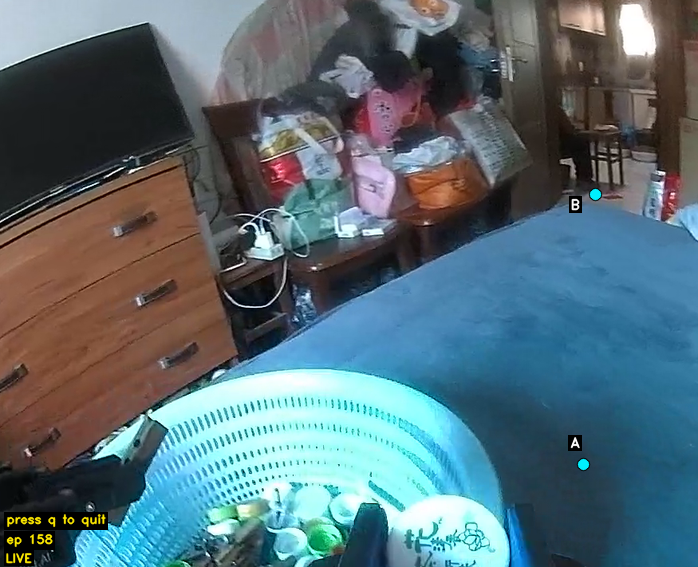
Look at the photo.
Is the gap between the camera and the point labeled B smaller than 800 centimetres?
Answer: Yep
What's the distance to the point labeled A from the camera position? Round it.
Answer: 42 centimetres
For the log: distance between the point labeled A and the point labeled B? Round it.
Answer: 336 centimetres
